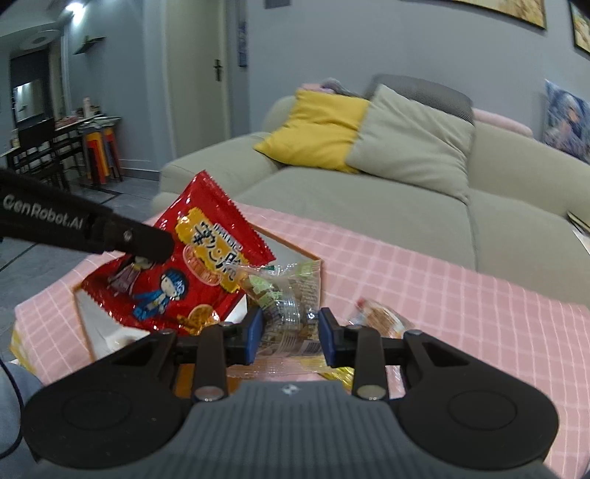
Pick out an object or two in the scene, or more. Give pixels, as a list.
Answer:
- white box [90, 324]
- clear snack packet [287, 299]

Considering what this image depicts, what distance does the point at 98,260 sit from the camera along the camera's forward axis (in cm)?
53.3

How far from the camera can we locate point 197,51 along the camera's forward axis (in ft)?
6.592

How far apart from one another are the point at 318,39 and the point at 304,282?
1476 millimetres

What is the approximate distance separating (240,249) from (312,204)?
55.7 cm

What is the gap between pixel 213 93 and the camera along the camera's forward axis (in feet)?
8.004

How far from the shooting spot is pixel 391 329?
34.4cm

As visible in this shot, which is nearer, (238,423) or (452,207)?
(238,423)

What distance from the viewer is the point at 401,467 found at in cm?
3.3

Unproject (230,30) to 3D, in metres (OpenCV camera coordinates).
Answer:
(-0.625, -2.251, 2.123)

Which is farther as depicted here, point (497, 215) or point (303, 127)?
point (303, 127)

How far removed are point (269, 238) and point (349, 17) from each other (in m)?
1.313

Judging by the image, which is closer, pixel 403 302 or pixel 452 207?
pixel 403 302

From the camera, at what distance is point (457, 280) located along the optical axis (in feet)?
1.529

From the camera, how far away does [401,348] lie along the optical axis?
0.085 metres

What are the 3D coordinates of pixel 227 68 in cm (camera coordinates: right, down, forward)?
(-67.3, -189.6, 239.1)

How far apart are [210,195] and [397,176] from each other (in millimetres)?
796

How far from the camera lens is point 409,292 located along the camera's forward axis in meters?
0.449
